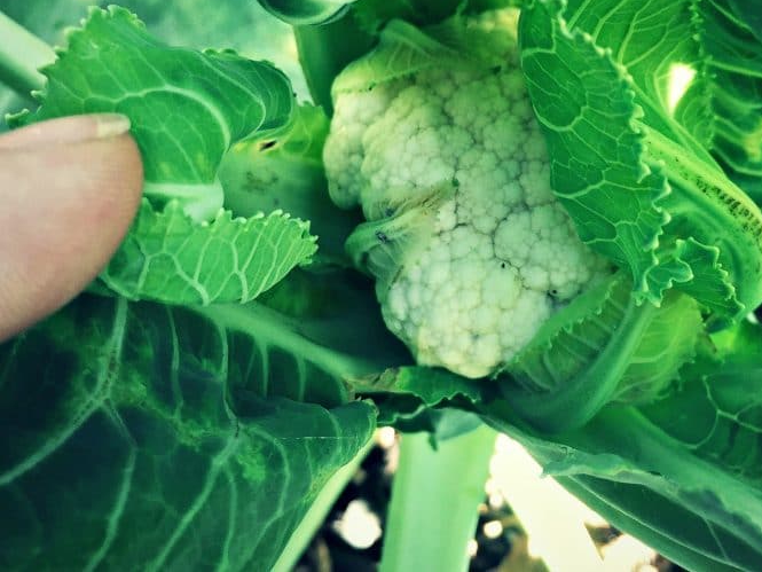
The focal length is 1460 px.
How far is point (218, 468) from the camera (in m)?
0.200
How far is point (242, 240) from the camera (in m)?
0.194
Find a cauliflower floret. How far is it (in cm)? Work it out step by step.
Pixel: (472, 224)
Edge pixels: (403, 48), (503, 361)
Apparent span = √((503 − 403)² + (361 − 48)²) = 329 px
Real span ≈ 5.0 cm
Depth = focal length × real span ÷ apparent span = 1460 × 5.0 ÷ 329 = 22.2 cm
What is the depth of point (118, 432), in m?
0.198
